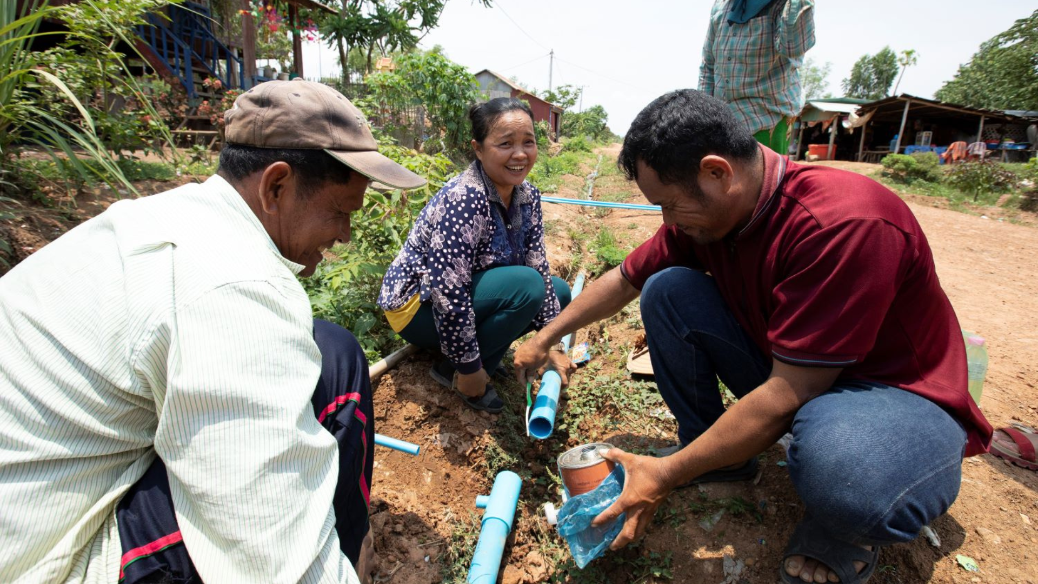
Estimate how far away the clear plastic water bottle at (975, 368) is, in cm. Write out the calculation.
Edge pixels: (971, 332), (978, 405)
True span: about 33.8 cm
Span in pixels = sqrt((978 - 971)^2 + (405 - 332)^2) = 73 px
Focal length: about 540 px
Distance from the camera = focal length * true span / span in pixels = 540 * 33.8 / 73 = 250.0 cm
